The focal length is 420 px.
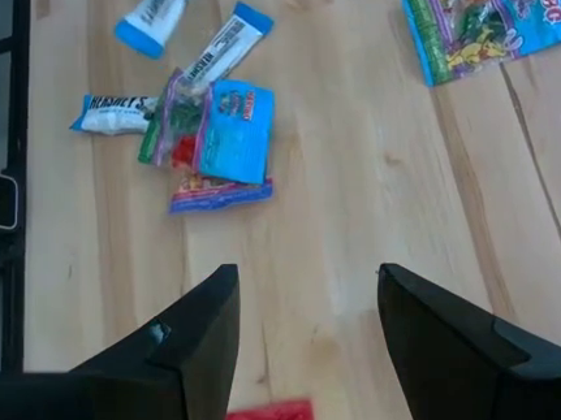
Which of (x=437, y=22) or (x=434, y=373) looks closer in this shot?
(x=434, y=373)

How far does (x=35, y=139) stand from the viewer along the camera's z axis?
0.355m

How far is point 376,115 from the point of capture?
27.4cm

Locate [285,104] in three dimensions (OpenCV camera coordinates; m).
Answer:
(0.004, -0.073, 0.295)

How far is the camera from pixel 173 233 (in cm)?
29.5

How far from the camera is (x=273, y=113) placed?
296 mm

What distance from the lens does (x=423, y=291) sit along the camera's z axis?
88 millimetres

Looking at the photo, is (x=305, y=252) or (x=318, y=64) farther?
(x=318, y=64)

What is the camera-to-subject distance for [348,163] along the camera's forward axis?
0.892 ft

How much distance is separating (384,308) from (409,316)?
0.58 inches

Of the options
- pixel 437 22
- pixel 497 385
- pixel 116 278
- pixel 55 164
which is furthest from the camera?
pixel 55 164

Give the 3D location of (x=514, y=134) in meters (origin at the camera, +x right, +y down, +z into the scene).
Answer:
(0.137, -0.044, 0.247)

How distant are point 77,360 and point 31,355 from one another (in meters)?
0.040

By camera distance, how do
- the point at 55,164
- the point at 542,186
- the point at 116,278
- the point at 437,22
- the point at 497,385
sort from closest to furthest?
the point at 497,385
the point at 542,186
the point at 437,22
the point at 116,278
the point at 55,164

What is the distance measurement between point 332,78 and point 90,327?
9.47 inches

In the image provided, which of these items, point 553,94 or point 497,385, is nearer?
point 497,385

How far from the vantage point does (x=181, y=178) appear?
11.47 inches

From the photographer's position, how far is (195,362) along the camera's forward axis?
62 millimetres

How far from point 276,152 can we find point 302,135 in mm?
21

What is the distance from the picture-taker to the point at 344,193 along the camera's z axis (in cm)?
26.8

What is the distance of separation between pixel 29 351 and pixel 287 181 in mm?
225

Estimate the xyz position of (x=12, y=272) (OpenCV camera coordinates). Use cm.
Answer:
(-20.8, 4.8, 32.7)

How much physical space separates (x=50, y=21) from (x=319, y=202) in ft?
1.020
